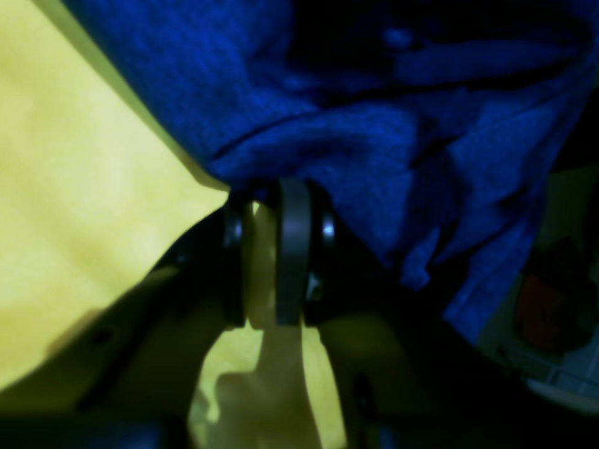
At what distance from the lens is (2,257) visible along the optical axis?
0.093 meters

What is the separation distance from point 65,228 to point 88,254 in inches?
0.40

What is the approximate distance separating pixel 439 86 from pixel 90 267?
13.5 cm

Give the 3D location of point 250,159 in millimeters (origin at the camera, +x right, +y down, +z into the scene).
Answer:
(-16, -20, 106)

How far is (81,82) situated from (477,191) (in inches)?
5.50

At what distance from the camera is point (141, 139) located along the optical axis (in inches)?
4.18

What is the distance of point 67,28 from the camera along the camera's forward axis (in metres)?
0.096

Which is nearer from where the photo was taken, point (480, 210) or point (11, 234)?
point (11, 234)

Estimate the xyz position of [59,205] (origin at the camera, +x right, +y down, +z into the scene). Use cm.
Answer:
(-7.2, -0.6, 9.8)

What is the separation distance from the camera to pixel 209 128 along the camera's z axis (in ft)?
0.348

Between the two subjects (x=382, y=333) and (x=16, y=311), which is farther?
(x=16, y=311)

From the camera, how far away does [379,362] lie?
0.062m

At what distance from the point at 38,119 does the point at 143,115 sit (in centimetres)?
2.9

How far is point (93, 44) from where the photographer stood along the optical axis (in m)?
0.099

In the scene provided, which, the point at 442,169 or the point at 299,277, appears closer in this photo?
the point at 299,277

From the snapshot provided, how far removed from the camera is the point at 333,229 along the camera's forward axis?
3.58 inches

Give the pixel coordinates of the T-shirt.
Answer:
[372,125]

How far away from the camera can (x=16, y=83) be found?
9.2cm
